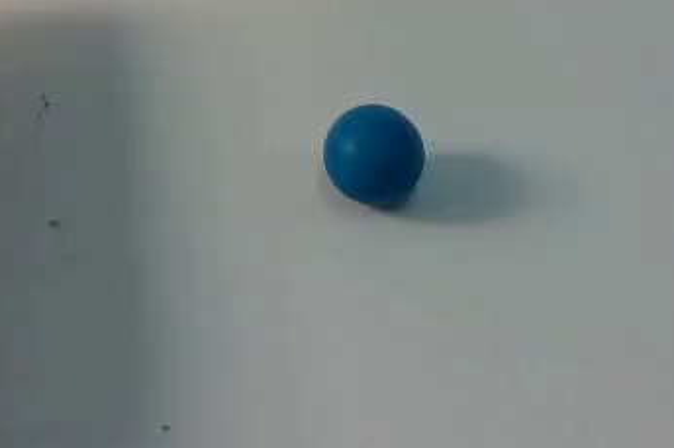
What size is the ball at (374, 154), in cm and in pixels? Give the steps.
Real span ≈ 4.3 cm
Opposite edges: (325, 138), (421, 171)
Span in pixels = √((421 - 325)² + (171 - 138)²) = 102 px
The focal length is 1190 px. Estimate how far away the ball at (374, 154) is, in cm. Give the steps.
Depth = focal length × real span / span in pixels = 1190 × 4.3 / 102 = 50.2 cm
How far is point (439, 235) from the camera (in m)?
0.514
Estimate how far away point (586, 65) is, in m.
0.582
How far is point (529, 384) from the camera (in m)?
0.463
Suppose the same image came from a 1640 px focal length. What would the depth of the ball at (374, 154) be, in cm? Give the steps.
Depth = focal length × real span / span in pixels = 1640 × 4.3 / 102 = 69.1 cm
